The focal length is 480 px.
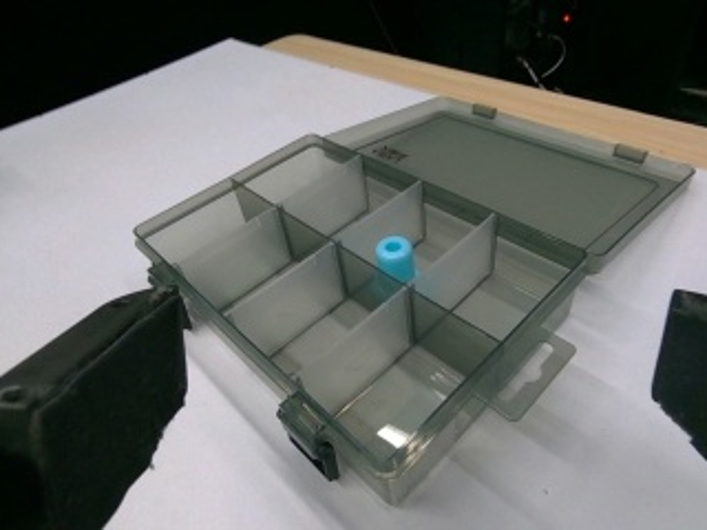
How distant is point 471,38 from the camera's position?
1.20m

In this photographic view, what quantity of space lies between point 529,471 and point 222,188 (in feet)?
0.72

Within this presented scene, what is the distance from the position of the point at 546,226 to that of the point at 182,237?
21.0 centimetres

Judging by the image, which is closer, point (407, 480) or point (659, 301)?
point (407, 480)

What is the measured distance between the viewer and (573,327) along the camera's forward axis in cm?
22.4

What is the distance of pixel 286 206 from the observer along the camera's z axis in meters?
0.27

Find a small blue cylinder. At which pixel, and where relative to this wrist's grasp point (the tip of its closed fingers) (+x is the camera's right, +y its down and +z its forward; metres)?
[394, 257], offset (0.006, -0.010, 0.111)

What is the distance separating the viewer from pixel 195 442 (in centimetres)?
21.0

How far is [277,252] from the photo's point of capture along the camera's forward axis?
0.28 meters

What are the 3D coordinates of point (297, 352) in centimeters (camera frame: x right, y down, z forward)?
(-2.7, 4.3, 23.7)

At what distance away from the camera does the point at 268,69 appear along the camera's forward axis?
1.761 ft

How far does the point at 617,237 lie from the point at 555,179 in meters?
0.07

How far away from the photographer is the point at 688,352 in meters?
0.07

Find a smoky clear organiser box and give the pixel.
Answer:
(367, 332)

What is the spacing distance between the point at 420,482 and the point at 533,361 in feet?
0.21

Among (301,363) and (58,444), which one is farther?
(301,363)

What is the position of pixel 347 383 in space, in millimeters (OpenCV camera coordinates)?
(-2, 50, 204)

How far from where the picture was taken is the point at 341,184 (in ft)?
0.94
